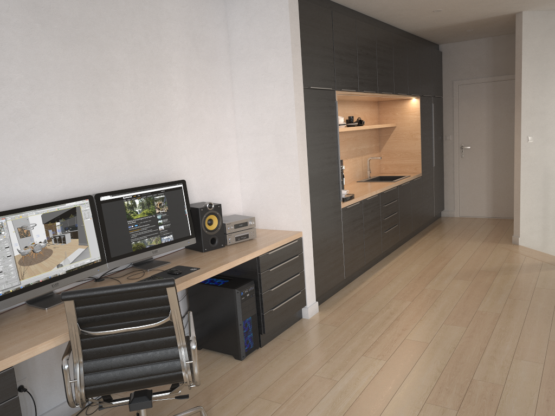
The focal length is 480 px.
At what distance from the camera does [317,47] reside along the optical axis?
13.3 ft

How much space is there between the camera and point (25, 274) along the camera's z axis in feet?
7.96

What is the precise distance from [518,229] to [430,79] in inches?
97.4

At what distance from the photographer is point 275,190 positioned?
13.1 feet

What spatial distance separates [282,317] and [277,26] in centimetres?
225

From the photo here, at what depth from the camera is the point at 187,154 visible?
363 centimetres

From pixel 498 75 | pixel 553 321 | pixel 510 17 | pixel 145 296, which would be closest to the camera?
pixel 145 296

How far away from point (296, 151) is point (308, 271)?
100cm

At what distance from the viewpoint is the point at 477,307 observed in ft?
13.2

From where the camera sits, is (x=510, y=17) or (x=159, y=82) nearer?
(x=159, y=82)

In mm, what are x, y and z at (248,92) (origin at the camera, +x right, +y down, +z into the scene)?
(-240, -953, 3978)

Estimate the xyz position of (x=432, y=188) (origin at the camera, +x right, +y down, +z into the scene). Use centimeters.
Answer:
(230, -29, 716)

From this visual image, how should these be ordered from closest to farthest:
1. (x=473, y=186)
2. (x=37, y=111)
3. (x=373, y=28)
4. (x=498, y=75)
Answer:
1. (x=37, y=111)
2. (x=373, y=28)
3. (x=498, y=75)
4. (x=473, y=186)

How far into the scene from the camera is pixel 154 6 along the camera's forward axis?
3.32 m

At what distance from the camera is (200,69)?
3.72 metres

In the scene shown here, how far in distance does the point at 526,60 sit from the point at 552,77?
1.35 ft

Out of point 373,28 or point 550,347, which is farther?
point 373,28

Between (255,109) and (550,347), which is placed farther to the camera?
(255,109)

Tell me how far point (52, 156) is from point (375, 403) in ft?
7.59

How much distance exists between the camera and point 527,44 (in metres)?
5.46

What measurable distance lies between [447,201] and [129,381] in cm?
660

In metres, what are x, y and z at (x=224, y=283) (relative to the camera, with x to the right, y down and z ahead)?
(-0.38, 0.54, 3.43)

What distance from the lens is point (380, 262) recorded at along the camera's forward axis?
552cm
